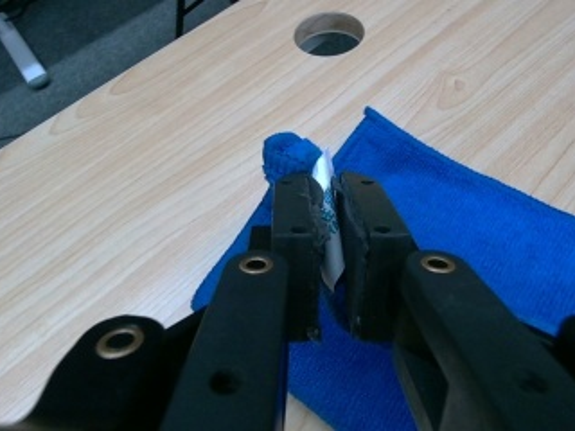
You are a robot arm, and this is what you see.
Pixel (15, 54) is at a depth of 138.8 cm.
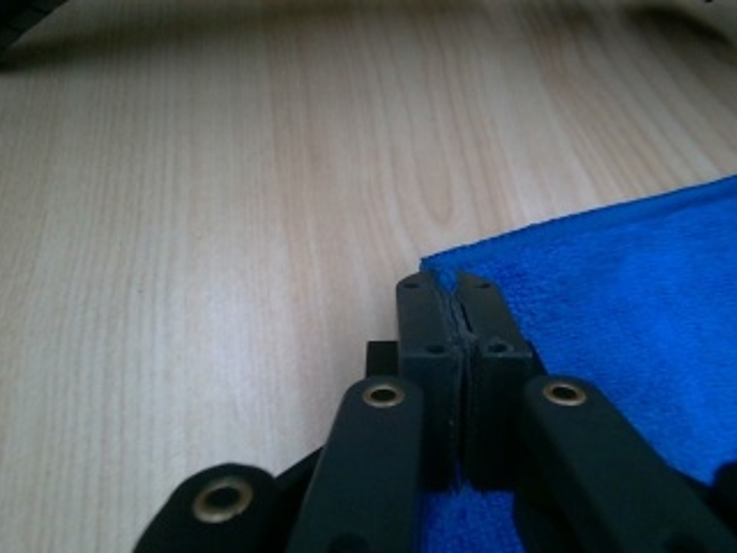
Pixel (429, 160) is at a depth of 14.9 cm.
